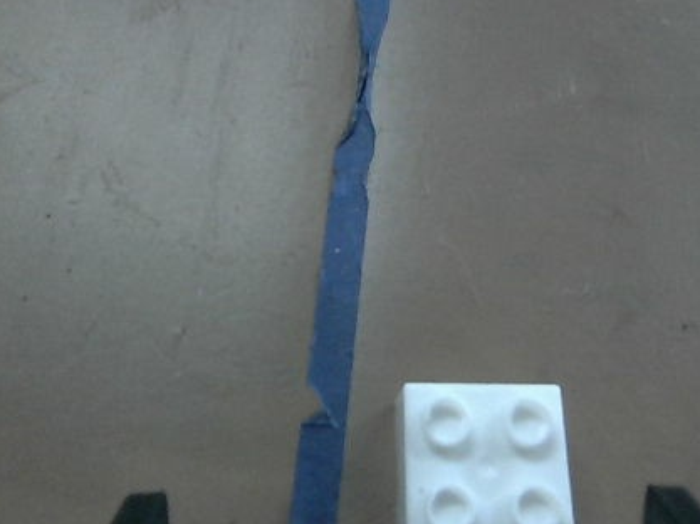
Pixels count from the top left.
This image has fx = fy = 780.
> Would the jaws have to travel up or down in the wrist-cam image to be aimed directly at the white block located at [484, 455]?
Up
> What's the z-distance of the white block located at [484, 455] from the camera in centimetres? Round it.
About 15 centimeters
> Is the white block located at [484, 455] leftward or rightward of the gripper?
Right
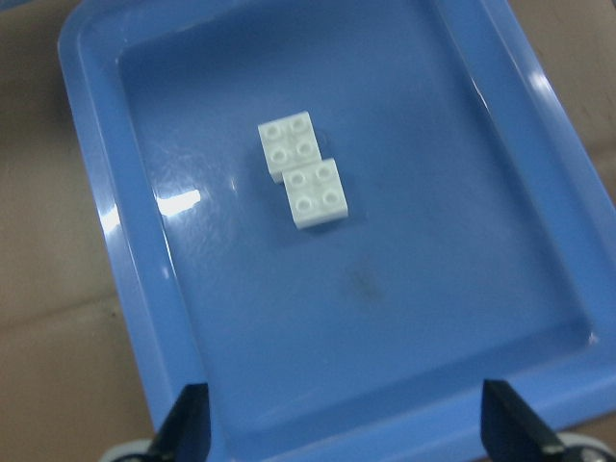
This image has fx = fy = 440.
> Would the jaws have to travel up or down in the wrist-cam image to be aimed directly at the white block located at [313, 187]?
Up
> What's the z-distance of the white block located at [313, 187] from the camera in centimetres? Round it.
About 26 centimeters
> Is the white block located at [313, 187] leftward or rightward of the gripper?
Left
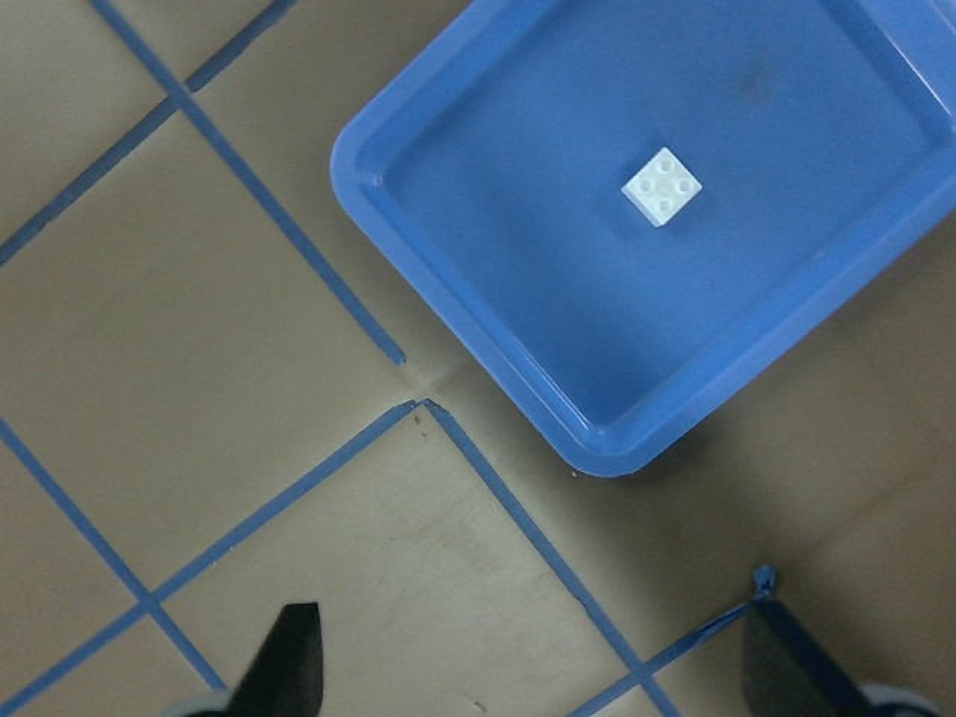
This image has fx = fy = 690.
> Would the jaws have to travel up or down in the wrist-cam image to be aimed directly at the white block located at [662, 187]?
Up
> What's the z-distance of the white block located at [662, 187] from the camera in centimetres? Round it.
About 41 centimeters
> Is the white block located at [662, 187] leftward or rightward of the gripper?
Right
